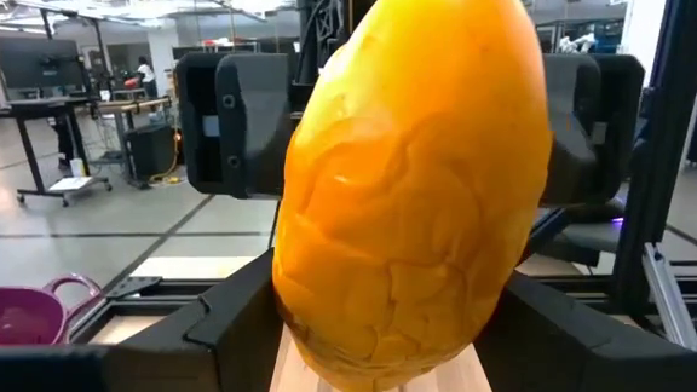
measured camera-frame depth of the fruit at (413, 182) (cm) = 6.3
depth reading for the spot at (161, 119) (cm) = 442.3
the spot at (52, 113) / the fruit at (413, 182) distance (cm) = 420.4
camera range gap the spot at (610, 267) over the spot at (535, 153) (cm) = 56.2
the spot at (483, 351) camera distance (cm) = 9.1
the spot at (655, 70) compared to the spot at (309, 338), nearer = spot at (309, 338)
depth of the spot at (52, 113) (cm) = 330.1
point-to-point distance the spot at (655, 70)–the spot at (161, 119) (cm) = 475.3
